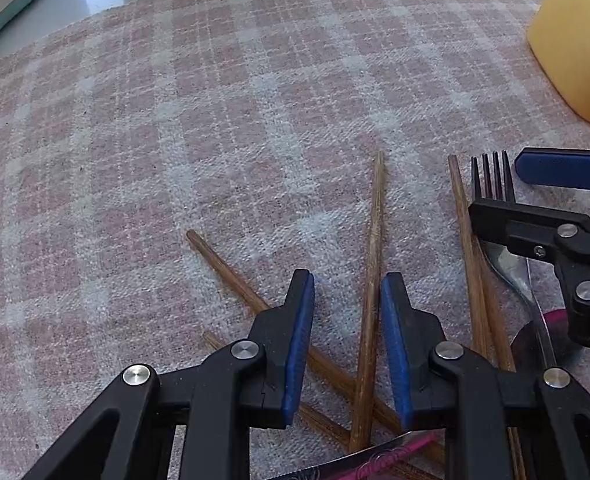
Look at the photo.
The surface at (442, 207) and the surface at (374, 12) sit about 13 centimeters from each other.
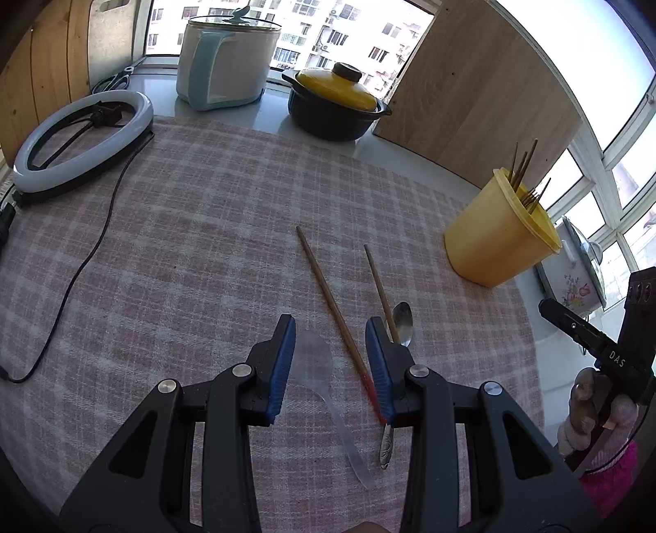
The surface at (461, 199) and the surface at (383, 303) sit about 37 centimeters from each other.
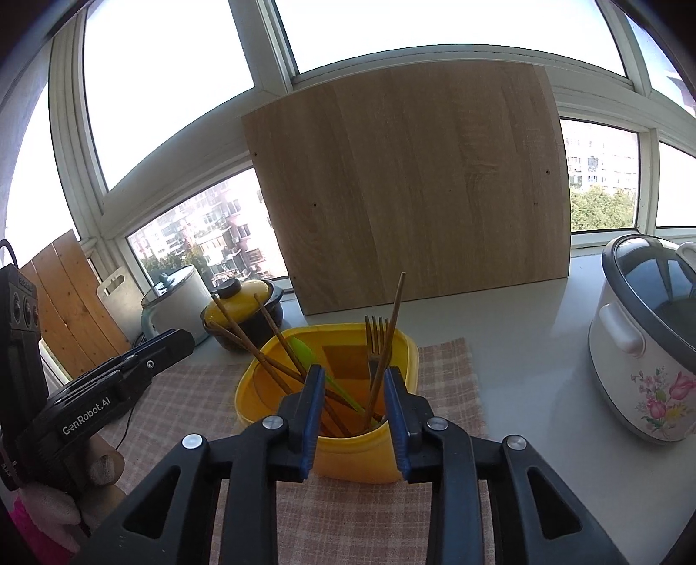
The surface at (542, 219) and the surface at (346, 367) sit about 42 centimeters from each other.
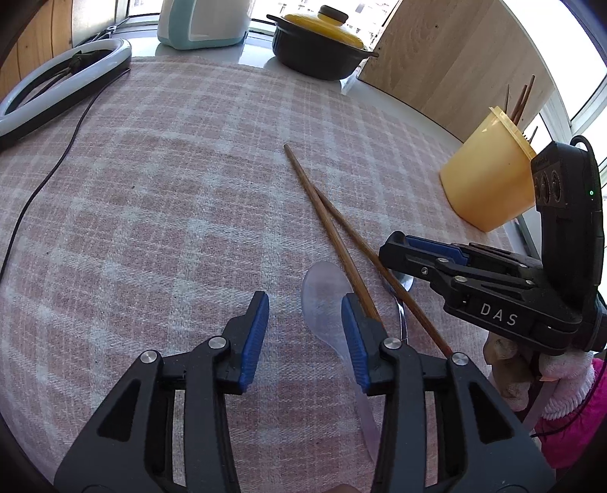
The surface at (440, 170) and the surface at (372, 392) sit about 33 centimeters from each other.
